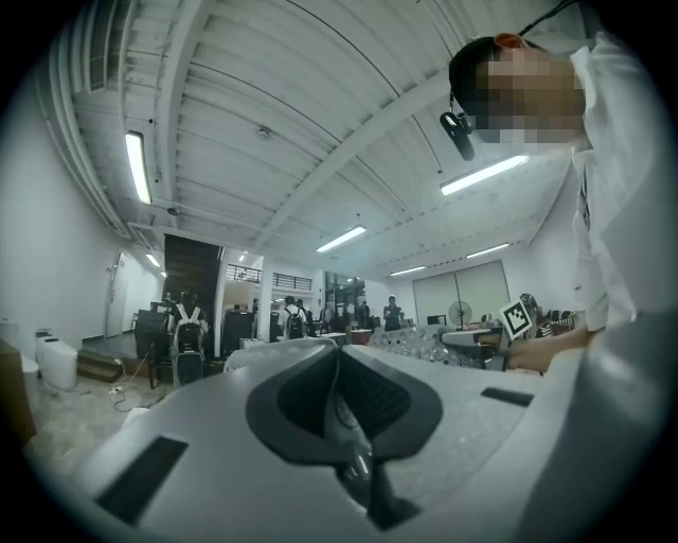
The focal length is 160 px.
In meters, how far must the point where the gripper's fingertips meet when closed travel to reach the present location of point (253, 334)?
3.807

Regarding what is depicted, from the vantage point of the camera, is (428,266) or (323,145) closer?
(323,145)

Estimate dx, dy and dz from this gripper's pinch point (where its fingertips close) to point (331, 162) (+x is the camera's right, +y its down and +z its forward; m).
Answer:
(-0.094, -1.190, 1.441)

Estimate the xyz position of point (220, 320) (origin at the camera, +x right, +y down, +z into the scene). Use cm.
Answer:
(-249.0, 112.9, 282.9)

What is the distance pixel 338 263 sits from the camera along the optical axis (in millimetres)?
4840

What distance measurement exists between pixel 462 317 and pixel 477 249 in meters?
2.326

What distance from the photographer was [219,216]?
7.201 ft

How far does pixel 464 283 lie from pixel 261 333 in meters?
6.440

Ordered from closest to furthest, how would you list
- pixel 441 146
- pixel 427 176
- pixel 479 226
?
pixel 441 146, pixel 427 176, pixel 479 226

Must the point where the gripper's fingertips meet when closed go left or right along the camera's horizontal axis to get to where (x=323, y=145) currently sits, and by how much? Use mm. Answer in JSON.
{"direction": "left", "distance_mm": 171}

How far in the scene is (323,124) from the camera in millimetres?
1227

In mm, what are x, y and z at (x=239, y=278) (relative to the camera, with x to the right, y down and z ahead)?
(-3222, 358, 4707)

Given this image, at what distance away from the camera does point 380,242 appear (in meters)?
3.746

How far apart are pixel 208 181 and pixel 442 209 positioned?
375.0cm

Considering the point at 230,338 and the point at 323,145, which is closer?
the point at 323,145

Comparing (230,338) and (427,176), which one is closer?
(427,176)

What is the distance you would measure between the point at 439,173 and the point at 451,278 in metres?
4.616

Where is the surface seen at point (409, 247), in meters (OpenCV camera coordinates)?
(1.907, -0.537, 4.096)

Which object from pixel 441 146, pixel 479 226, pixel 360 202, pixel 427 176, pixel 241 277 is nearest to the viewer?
pixel 441 146

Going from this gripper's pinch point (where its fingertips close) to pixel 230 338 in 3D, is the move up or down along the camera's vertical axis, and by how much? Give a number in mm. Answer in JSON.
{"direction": "down", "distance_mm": 1449}

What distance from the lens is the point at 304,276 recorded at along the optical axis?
567.8 centimetres

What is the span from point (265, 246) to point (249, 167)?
2210mm

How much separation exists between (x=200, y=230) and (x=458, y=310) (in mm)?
7637

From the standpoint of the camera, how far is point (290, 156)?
1.552 m

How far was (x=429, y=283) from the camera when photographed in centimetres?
548.2

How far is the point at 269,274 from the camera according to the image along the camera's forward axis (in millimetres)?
3535

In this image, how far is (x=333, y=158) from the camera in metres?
1.521
